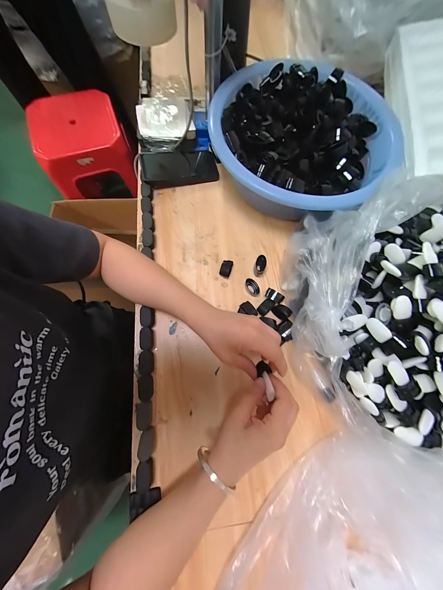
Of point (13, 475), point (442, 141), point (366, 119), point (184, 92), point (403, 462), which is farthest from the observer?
point (184, 92)

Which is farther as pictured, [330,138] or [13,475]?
[330,138]

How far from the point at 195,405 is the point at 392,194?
0.428 meters

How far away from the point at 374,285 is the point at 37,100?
48.32 inches

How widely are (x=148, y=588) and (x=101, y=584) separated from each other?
0.162ft

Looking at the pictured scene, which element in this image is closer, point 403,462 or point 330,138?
point 403,462

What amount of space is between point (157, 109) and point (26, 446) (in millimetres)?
627

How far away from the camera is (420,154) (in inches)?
12.87

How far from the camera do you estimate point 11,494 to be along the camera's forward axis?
0.549 feet

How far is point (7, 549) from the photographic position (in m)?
0.159

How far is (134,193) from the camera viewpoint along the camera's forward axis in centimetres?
87.1

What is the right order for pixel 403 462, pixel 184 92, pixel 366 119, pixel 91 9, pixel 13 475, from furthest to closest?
pixel 91 9 → pixel 184 92 → pixel 366 119 → pixel 403 462 → pixel 13 475

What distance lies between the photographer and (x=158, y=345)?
0.334 metres

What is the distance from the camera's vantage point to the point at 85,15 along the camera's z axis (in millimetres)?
745

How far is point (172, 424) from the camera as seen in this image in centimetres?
30.1

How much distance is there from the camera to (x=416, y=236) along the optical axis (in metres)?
0.315

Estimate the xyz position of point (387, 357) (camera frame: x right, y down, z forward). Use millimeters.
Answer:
(236, 89, 275)

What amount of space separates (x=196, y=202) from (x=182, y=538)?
1.699 ft

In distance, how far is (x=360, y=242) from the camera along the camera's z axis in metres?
0.268

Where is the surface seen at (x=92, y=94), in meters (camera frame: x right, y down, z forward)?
(-0.488, -0.759, 0.731)

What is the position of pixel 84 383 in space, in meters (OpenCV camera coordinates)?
(-0.253, 0.164, 0.357)

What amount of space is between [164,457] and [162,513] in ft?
0.210

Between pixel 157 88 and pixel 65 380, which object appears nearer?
pixel 65 380
